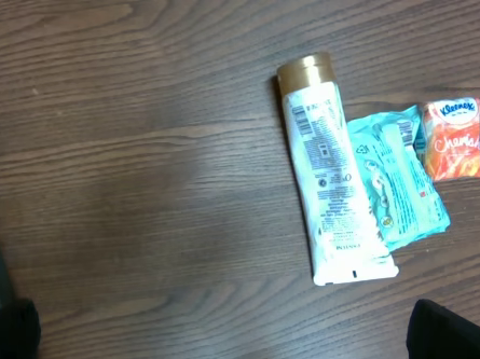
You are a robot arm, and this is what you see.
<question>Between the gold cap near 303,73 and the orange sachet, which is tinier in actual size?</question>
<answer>the gold cap</answer>
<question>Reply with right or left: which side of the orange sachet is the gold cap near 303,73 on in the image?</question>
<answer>left</answer>
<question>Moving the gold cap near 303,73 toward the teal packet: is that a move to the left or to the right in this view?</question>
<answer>right</answer>
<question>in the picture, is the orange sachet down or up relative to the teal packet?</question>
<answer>up</answer>
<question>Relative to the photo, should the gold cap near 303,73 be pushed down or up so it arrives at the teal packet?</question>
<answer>down</answer>
